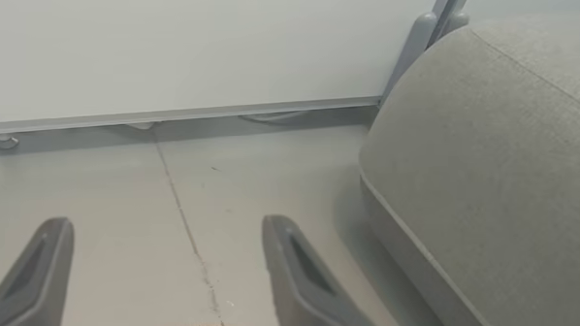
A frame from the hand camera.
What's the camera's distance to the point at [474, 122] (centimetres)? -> 53.3
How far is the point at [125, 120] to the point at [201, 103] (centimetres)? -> 13.4
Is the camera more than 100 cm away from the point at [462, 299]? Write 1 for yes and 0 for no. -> 0
